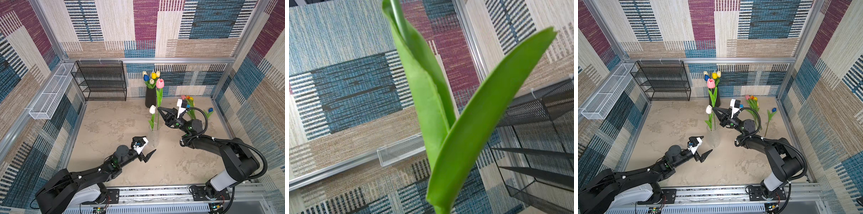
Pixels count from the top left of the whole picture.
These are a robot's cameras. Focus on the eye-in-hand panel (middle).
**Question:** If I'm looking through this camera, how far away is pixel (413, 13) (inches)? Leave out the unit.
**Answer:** 32.0

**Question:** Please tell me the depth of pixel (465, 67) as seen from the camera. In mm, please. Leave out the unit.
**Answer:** 825

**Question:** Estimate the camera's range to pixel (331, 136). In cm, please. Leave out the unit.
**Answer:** 67.8

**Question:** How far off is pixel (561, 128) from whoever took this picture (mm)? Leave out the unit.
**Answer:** 537

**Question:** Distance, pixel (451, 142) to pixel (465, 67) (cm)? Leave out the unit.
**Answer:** 77.5

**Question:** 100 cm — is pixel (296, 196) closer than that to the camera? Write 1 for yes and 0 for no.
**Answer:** 1

